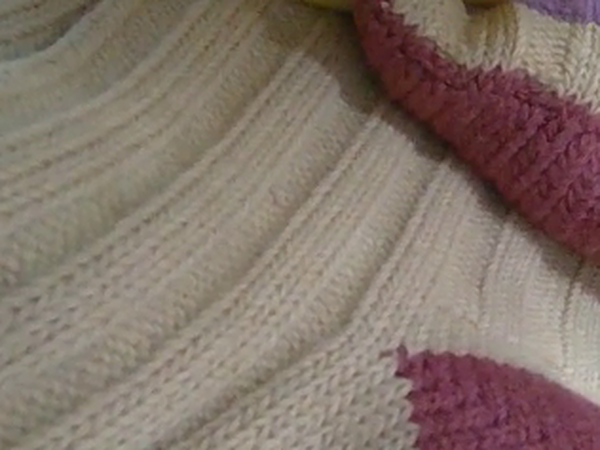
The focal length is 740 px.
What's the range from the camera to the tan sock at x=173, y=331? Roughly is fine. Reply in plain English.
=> About 7 centimeters from the camera.
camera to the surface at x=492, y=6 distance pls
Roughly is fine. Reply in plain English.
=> Depth: 9 centimeters.
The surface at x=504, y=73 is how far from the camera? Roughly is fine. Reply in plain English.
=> Looks like 8 centimeters.
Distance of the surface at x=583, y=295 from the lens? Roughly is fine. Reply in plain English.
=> The camera is 10 centimeters from the surface at x=583, y=295.
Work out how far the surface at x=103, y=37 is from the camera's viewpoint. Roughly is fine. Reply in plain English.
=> It's roughly 8 centimeters from the lens.
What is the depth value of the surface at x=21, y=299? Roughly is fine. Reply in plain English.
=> Its depth is about 7 centimeters.
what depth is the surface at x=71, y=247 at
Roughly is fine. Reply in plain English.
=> Around 7 centimeters.
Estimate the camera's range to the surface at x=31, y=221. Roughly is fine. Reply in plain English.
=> That's 7 centimeters.
